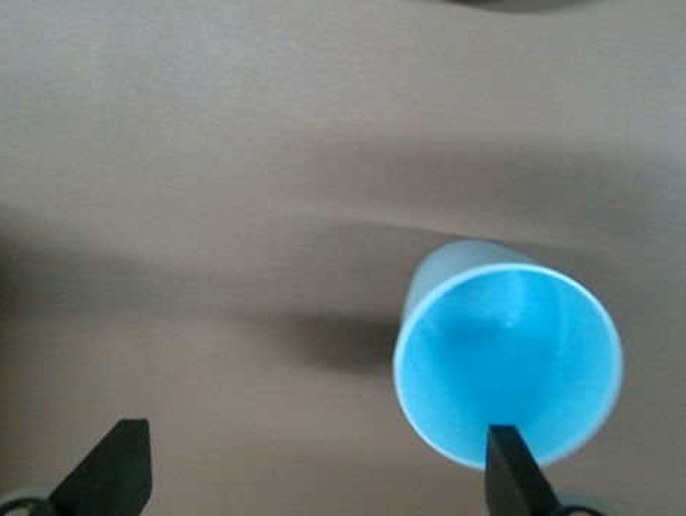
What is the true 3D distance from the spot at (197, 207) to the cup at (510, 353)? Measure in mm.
Approx. 163 millimetres
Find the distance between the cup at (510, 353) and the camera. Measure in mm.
Approx. 269 millimetres
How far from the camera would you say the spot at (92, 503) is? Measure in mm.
Approx. 122 millimetres
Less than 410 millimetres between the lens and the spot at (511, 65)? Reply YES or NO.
YES
